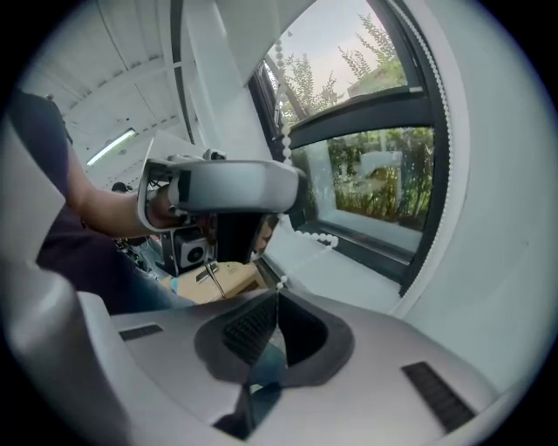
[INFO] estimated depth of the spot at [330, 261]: 68 centimetres
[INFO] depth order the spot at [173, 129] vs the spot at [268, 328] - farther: The spot at [173, 129]
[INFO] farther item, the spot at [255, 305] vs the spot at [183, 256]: The spot at [183, 256]
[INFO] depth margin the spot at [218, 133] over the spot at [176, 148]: 47 centimetres
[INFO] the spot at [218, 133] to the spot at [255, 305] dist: 78 centimetres
